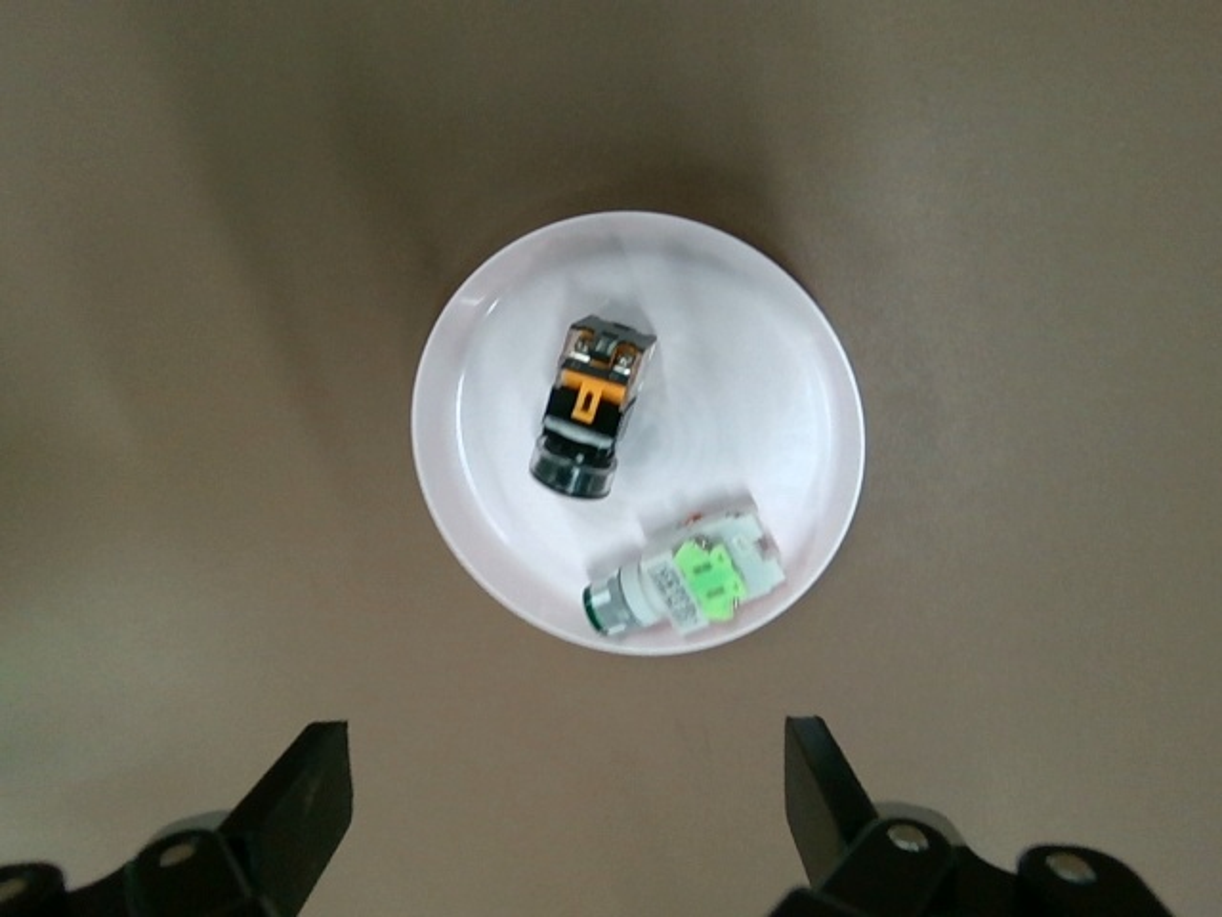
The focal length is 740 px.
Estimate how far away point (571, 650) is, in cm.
35.2
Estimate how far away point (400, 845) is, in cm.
41.6
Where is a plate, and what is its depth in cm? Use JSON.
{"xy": [749, 402], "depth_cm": 29.3}
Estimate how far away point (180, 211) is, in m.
0.322
